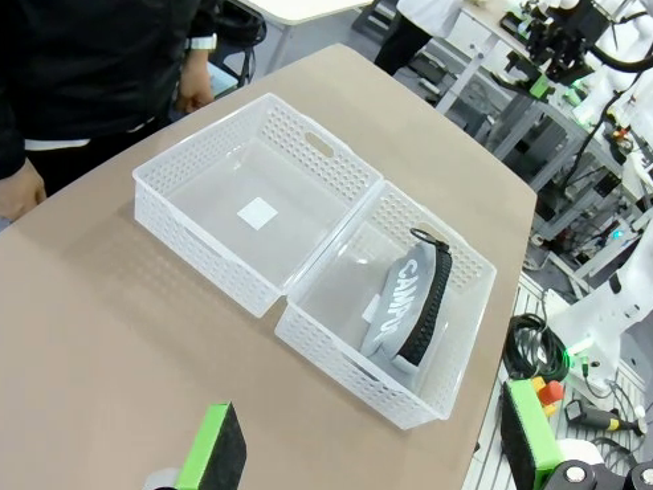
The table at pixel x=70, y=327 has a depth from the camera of 42.8 cm.
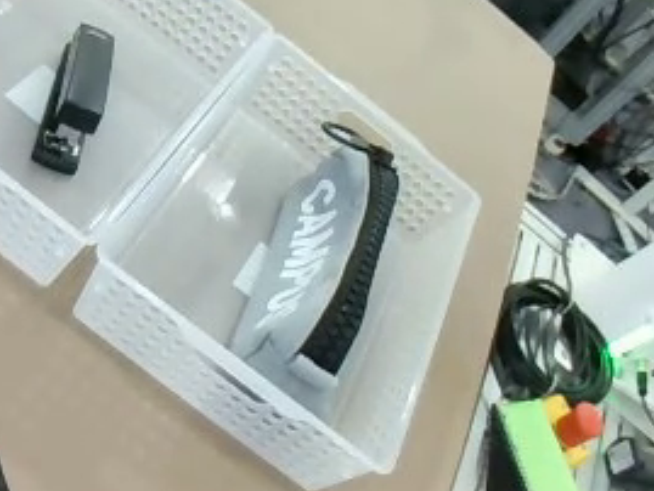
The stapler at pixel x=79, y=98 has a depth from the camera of 56.6 cm.
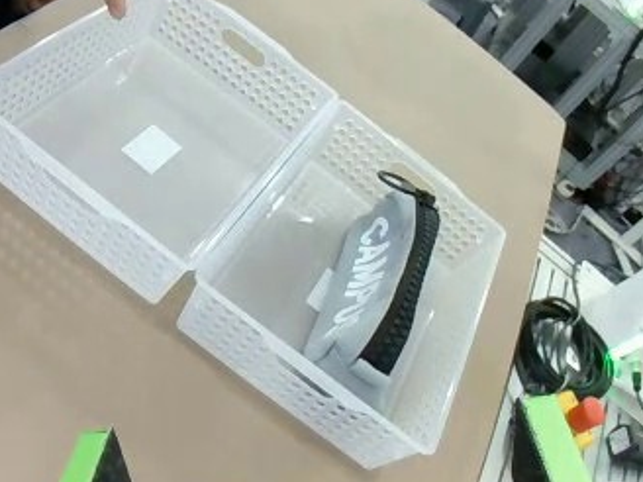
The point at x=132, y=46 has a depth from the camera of 67.3 cm.
